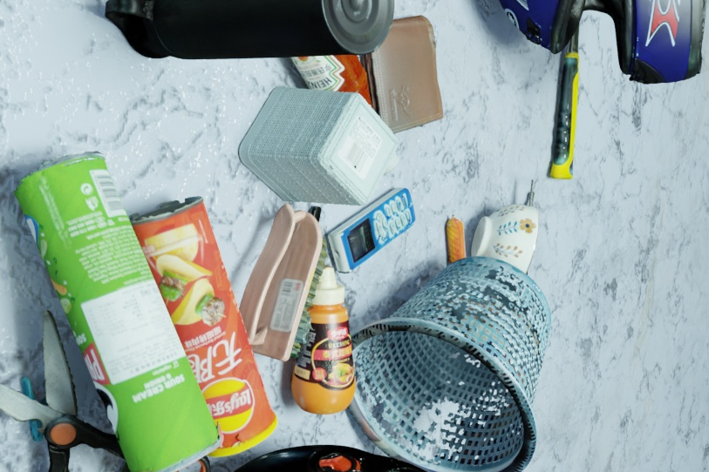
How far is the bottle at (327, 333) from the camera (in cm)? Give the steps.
Edges: (325, 267), (325, 414)
Physical span parallel to the image plane: about 15.1 cm
Span in pixels = 414 - 267 = 147 px
Focal length: about 800 px
Depth = focal length * physical span / span in pixels = 800 * 15.1 / 147 = 82.2 cm
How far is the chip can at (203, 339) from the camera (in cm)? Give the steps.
Edges: (165, 204), (249, 449)
Physical span parallel to the image plane: about 22.1 cm
Span in pixels = sqrt((249 - 165)^2 + (449 - 204)^2) = 259 px
Depth = focal length * physical span / span in pixels = 800 * 22.1 / 259 = 68.3 cm
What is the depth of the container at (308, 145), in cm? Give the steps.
Edges: (238, 145), (397, 145)
Physical span parallel to the image plane: about 15.0 cm
Span in pixels = 397 - 238 = 159 px
Depth = focal length * physical span / span in pixels = 800 * 15.0 / 159 = 75.5 cm
